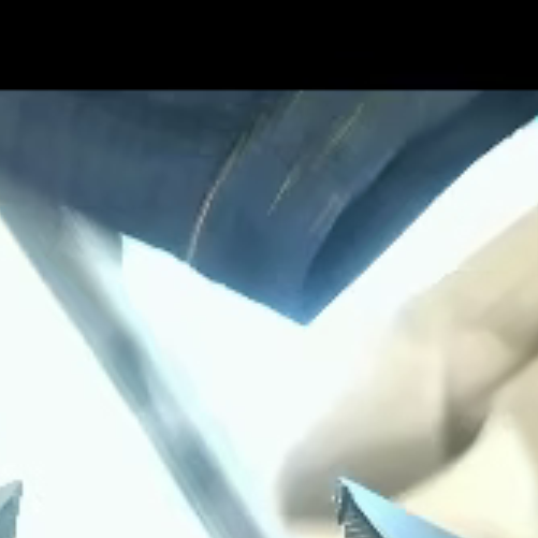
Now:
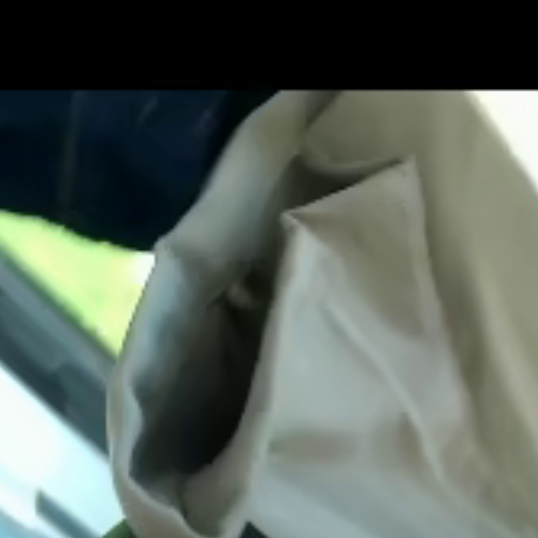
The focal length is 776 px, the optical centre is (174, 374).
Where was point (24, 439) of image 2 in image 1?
[97, 466]
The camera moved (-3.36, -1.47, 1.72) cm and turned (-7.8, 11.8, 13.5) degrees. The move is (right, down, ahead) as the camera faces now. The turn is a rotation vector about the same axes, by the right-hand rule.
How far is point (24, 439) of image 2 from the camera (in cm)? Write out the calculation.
Same point in image 1: (97, 466)
Lens distortion: small
Corrected for the turn = (97, 466) rotated by (7.8, -11.8, -13.5) degrees = (-55, 397)
Parallax in x = -55 - 24 = -79 px
Pixels from centre = -55 - 174 = -229 px
Depth = (focal length * move right - pixels from centre * move ahead) / parallax = (776 * (-3.36) - (-229) * 1.72) / (-79) = (-2607.36 - (-393.88)) / (-79) = -2213.48 / (-79) = 28.0 cm
